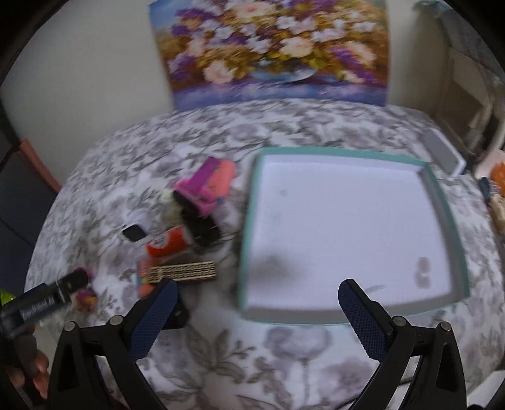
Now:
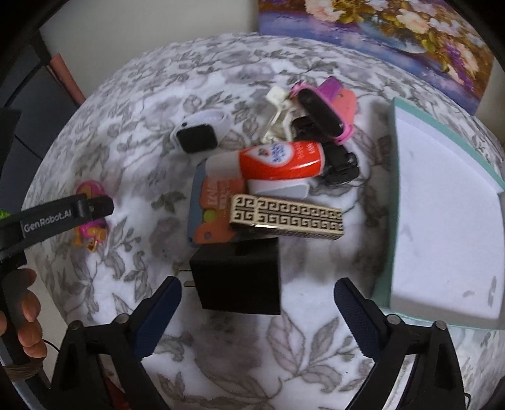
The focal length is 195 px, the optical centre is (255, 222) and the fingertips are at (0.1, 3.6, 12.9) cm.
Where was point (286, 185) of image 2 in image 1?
[174, 256]
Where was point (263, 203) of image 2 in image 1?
[163, 269]
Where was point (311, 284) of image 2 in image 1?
[207, 309]
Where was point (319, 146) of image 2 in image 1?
[184, 228]
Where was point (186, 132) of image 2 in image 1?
[126, 231]
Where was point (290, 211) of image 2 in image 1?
[178, 270]
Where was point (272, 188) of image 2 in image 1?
[168, 259]
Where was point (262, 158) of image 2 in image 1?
[156, 245]
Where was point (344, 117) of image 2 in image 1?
[212, 194]
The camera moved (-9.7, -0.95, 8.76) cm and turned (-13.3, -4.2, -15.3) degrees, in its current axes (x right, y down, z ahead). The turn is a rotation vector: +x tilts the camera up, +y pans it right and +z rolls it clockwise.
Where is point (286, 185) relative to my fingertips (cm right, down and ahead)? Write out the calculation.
Same point in image 1: (174, 256)
Lens distortion: too large to triangulate
Depth by eye ≈ 12.5 cm
Right of the camera = (x − centre x) × depth ÷ focal length = (286 − 255) × 12.5 ÷ 195 = 2.0 cm
Down from the camera = (y − centre y) × depth ÷ focal length = (185 − 222) × 12.5 ÷ 195 = -2.4 cm
Offset = (right, down, depth) − fingertips = (2.0, -2.4, 12.5) − (0.1, 3.6, 12.9) = (1.9, -6.0, -0.4) cm
Between the fingers? no
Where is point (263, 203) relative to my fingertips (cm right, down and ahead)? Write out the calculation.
Same point in image 1: (163, 269)
Lens distortion: too large to triangulate
Depth by eye ≈ 11.8 cm
Right of the camera = (x − centre x) × depth ÷ focal length = (263 − 255) × 11.8 ÷ 195 = 0.5 cm
Down from the camera = (y − centre y) × depth ÷ focal length = (203 − 222) × 11.8 ÷ 195 = -1.1 cm
Offset = (right, down, depth) − fingertips = (0.5, -1.1, 11.8) − (0.1, 3.6, 12.9) = (0.4, -4.7, -1.1) cm
Between the fingers? no
